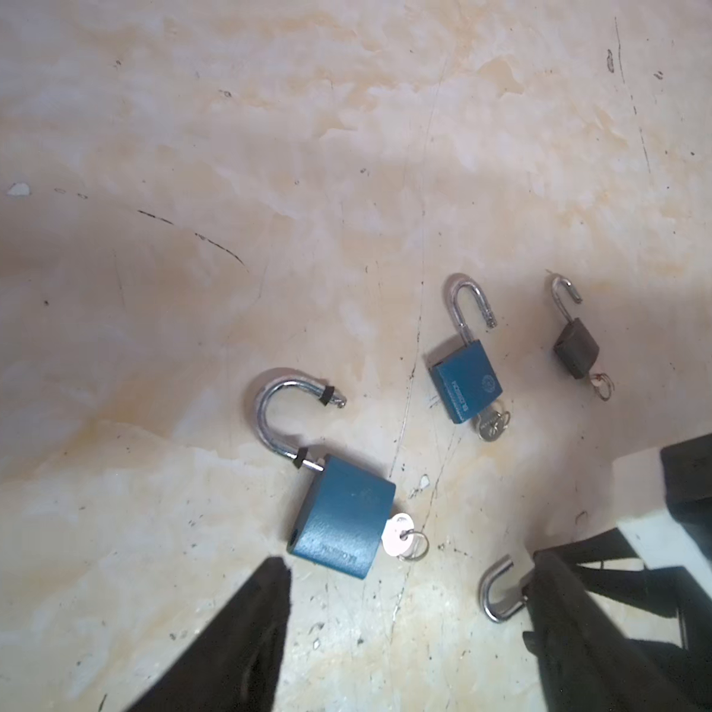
Q: Cutting the print down the middle and keeping only the right piece, would you still have most of the dark padlock located at (x=577, y=349)?
1. yes
2. no
A: 1
Q: If the small blue padlock located at (x=463, y=374) were stacked directly on top of the dark padlock located at (x=577, y=349), which way would the small blue padlock located at (x=463, y=374) have to shift sideways in the image: right or left?
1. right
2. left
A: 1
Q: Moving the small blue padlock located at (x=463, y=374) away from the photo's centre by pushing: which side is the pusher on, left or right?
1. left
2. right
A: 1
